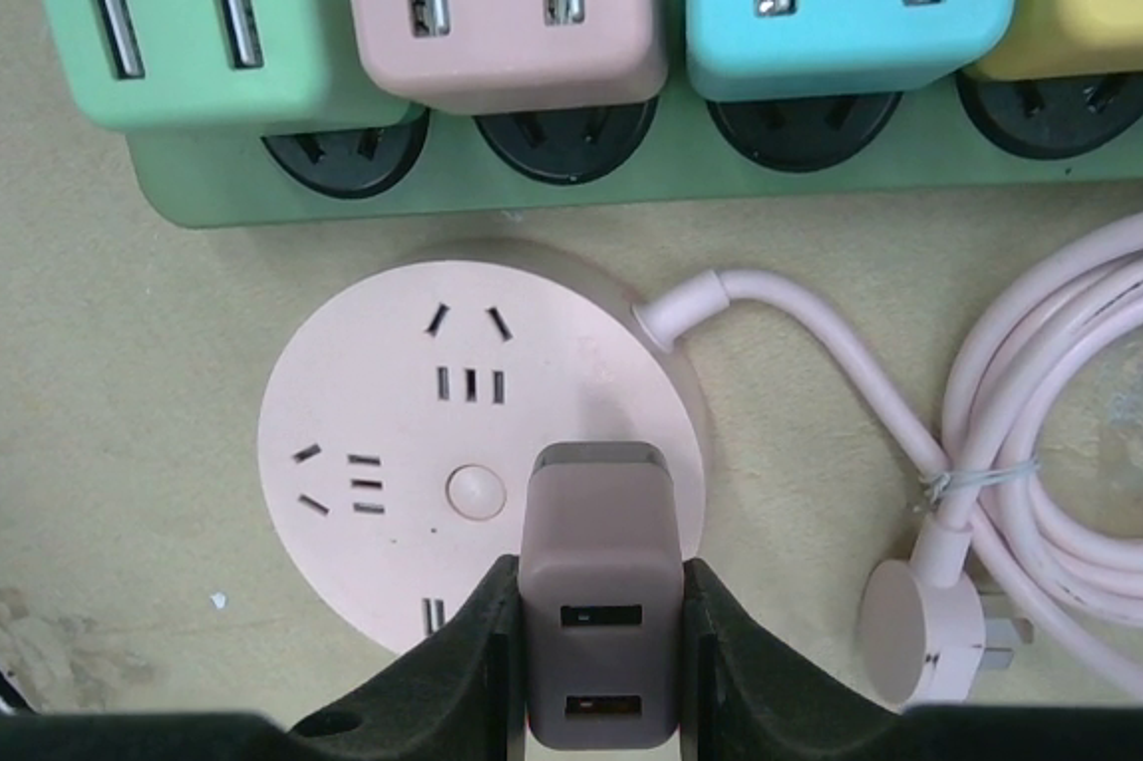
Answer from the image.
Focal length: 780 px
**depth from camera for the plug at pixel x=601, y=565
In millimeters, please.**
119 millimeters

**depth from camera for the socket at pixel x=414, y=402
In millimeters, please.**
176 millimeters

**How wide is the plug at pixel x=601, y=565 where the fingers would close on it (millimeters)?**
25 millimeters

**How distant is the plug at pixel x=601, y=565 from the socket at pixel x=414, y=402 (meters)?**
0.078 meters

